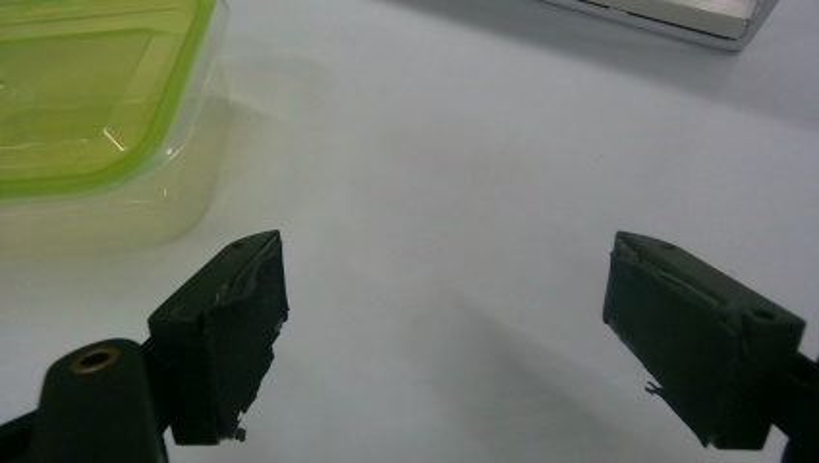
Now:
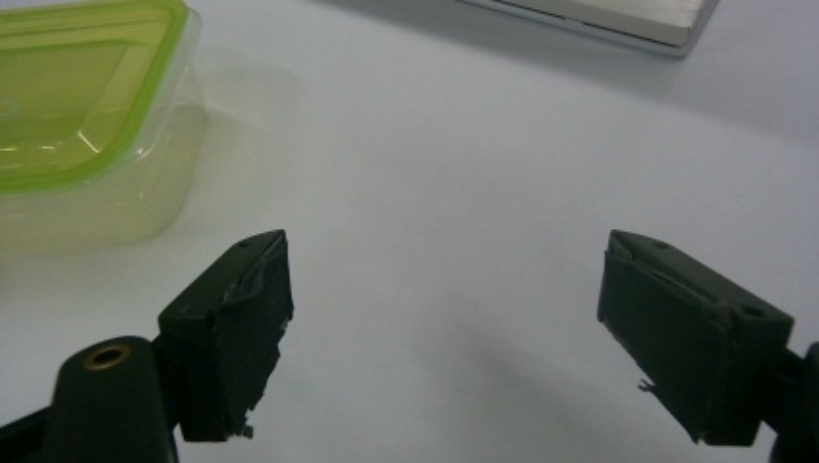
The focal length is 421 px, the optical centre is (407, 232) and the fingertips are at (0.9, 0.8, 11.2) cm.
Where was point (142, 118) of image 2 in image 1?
[170, 115]
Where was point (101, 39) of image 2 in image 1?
[124, 29]
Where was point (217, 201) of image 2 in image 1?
[243, 200]
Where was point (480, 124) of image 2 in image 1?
[516, 122]
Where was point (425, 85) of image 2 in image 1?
[458, 79]
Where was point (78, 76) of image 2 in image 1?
[100, 68]
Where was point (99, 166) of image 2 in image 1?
[127, 168]
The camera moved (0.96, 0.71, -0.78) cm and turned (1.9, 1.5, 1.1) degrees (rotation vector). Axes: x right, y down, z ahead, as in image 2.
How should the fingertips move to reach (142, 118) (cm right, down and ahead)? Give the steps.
Match in image 1: (170, 115)
Lens distortion: small
Without the rotation = (170, 115) rotated by (-1.9, -1.5, -1.1) degrees = (155, 133)
Parallax in y = 133 - 118 = 15 px
Pixels from centre = 133 - 232 = -99 px
Depth = (focal length × move down - pixels from centre × move ahead) / parallax = (421 × 0.71 - (-99) × (-0.78)) / 15 = (298.91 - 77.22) / 15 = 221.69 / 15 = 14.8 cm
Right of the camera = (x - centre x) × depth / focal length = (142 - 407) × 14.8 / 421 = -9.3 cm
Down from the camera = (y - centre y) × depth / focal length = (118 - 232) × 14.8 / 421 = -4.0 cm
Offset = (right, down, depth) - fingertips = (-9.3, -4.0, 14.8) - (0.9, 0.8, 11.2) = (-10.2, -4.8, 3.6) cm
Between the fingers? no
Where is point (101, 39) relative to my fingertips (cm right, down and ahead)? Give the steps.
Match in image 1: (124, 29)
Lens distortion: small
Without the rotation = (124, 29) rotated by (-1.9, -1.5, -1.1) degrees = (108, 48)
Parallax in y = 48 - 39 = 9 px, too small to triangulate
Depth ≈ 20.3 cm
Right of the camera ≈ -15.0 cm
Down from the camera ≈ -9.4 cm
Offset = (right, down, depth) - fingertips = (-15.0, -9.4, 20.3) - (0.9, 0.8, 11.2) = (-15.9, -10.2, 9.1) cm
Between the fingers? no
